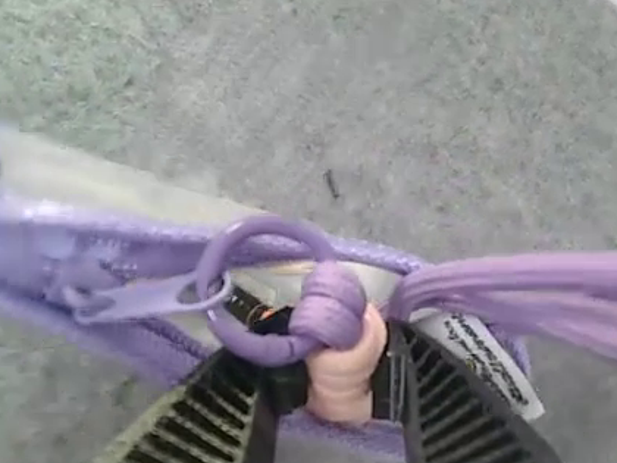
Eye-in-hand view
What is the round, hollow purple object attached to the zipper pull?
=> It is a purple ring.
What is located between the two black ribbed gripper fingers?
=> A pinkish-beige object is located between the two black ribbed gripper fingers.
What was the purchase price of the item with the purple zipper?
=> The photo does not show the item's purchase price, so it cannot be determined.
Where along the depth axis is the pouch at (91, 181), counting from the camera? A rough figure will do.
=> 34 centimeters
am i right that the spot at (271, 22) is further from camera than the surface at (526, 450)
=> yes
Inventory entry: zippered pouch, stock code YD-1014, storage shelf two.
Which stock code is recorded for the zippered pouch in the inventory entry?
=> The recorded stock code is YD-1014.
